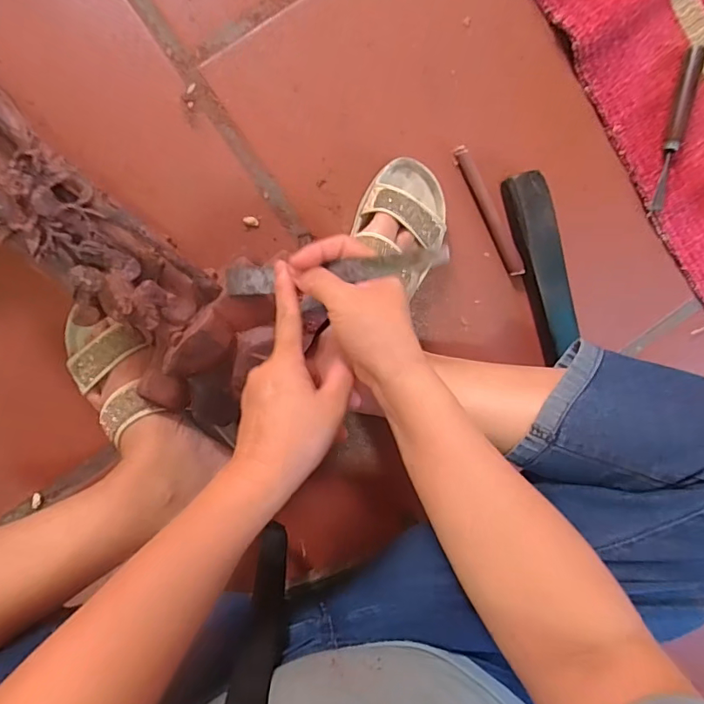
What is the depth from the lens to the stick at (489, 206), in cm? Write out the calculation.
Opposite edges: (459, 146), (520, 277)
Real size across the view ~ 15.1 cm
Size in pixels = sqrt((520 - 459)**2 + (277 - 146)**2) = 145 px
Focal length ~ 480 px
Distance = focal length * real size / size in pixels = 480 * 15.1 / 145 = 50.0 cm
